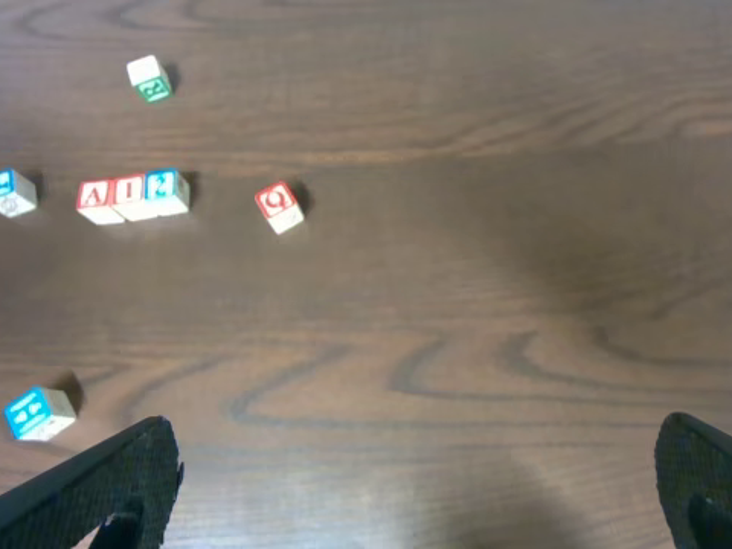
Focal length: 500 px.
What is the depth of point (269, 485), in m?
0.388
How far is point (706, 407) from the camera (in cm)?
39.0
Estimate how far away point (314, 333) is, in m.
0.430
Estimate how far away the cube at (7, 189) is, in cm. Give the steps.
Physical span ≈ 4.3 cm
Edges: (3, 172), (15, 216)
Span in the image = √((15 − 3)² + (216 − 172)²) = 46 px
Depth = focal length × physical span ÷ span in the image = 500 × 4.3 ÷ 46 = 46.7 cm
